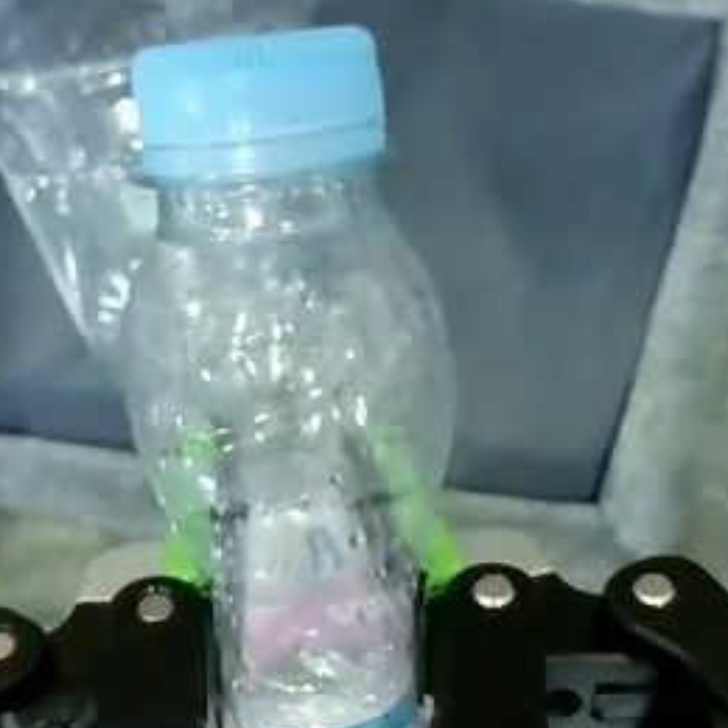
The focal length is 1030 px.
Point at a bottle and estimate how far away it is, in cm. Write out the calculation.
Pixel: (287, 368)
Endpoints: (135, 425), (448, 362)
Span in the image = sqrt((448 - 135)^2 + (425 - 362)^2) = 319 px
Real span: about 3.6 cm
Distance from the camera = focal length * real span / span in the image = 1030 * 3.6 / 319 = 11.6 cm
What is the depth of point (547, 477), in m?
0.31
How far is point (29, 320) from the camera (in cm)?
30.8
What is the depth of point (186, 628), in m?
0.10
